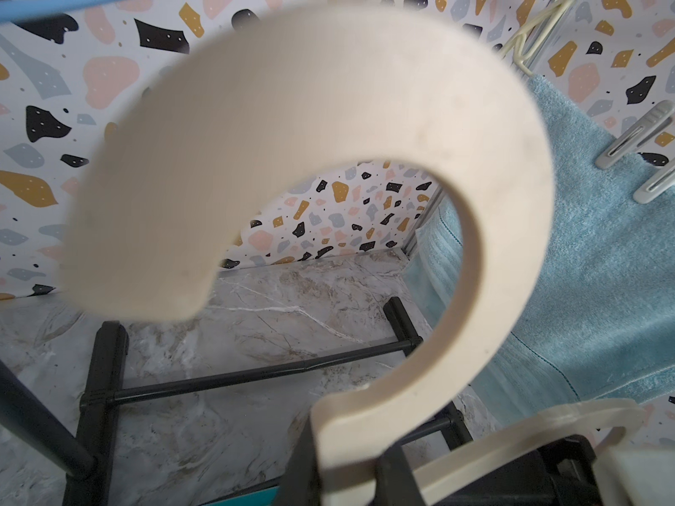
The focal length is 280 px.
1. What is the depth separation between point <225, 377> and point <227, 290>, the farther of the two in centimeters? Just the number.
12.8
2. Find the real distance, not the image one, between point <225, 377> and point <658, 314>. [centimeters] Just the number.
53.8
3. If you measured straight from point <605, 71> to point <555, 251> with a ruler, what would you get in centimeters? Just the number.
45.1
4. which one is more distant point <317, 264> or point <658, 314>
point <317, 264>
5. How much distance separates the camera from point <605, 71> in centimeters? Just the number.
51.1
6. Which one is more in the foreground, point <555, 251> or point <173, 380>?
point <555, 251>
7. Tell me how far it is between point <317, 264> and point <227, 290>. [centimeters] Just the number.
22.8
